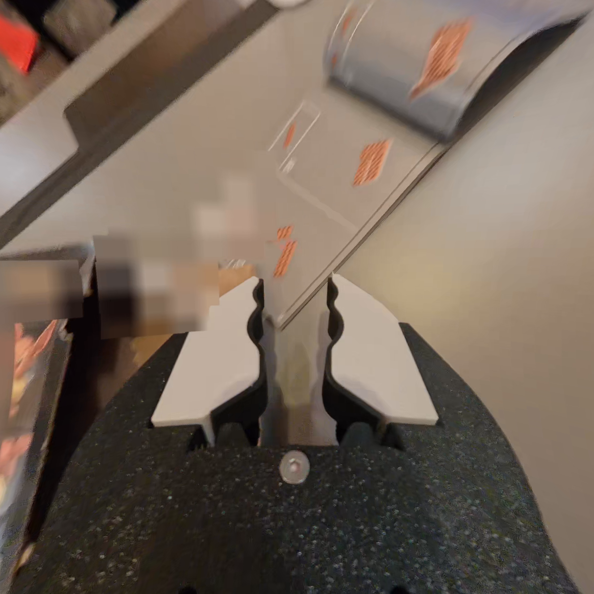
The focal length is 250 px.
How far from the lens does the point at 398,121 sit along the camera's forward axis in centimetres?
19.5

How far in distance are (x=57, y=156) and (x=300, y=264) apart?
0.353 metres

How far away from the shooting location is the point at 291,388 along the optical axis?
0.606 feet

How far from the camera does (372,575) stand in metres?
0.038

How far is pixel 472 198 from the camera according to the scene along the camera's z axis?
18.2 cm

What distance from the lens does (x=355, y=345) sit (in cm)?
8.3

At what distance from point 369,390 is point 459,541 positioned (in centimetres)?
3.2

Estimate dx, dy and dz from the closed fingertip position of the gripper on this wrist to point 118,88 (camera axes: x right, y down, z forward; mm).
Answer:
(-221, -250, 165)

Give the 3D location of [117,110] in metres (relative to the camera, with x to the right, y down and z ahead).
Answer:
(-0.217, -0.225, 0.301)

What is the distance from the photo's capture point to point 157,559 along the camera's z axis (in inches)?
1.53

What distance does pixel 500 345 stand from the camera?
0.159 m

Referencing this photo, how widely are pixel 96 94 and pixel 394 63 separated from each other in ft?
1.202

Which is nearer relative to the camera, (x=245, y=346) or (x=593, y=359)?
(x=245, y=346)

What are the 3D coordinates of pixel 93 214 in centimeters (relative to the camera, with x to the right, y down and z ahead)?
(-22.3, -9.1, 27.4)

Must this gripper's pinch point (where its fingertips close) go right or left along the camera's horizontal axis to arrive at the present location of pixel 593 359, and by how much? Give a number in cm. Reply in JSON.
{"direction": "right", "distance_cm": 17.5}

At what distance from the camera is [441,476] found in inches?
1.91

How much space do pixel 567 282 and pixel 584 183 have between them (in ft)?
0.230

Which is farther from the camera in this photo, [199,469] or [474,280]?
[474,280]

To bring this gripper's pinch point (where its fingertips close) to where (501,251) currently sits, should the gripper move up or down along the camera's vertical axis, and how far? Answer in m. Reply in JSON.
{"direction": "up", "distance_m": 0.022}

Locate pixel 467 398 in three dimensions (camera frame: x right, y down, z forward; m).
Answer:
(0.046, 0.027, 0.067)

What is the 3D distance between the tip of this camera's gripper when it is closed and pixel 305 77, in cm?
22.4

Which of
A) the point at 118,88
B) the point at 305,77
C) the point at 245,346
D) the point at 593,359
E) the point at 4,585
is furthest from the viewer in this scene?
the point at 118,88

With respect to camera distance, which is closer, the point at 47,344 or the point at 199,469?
the point at 199,469

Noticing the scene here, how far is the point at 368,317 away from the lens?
0.096m

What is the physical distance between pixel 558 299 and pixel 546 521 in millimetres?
127

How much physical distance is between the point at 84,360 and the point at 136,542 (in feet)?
0.835

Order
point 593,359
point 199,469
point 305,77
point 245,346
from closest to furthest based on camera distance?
1. point 199,469
2. point 245,346
3. point 593,359
4. point 305,77
